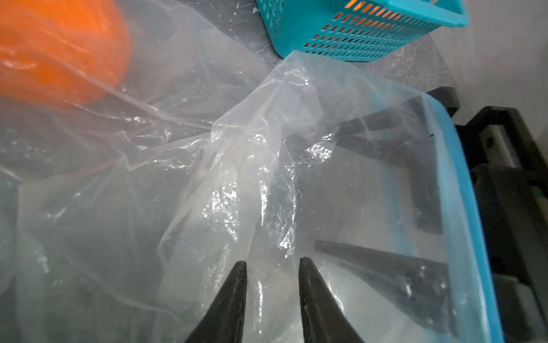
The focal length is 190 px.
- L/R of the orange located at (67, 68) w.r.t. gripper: Left.
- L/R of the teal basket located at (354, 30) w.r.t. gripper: Right.
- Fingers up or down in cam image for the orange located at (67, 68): Up.
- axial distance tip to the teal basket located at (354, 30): 16.6 cm.
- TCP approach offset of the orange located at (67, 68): 7.9 cm.
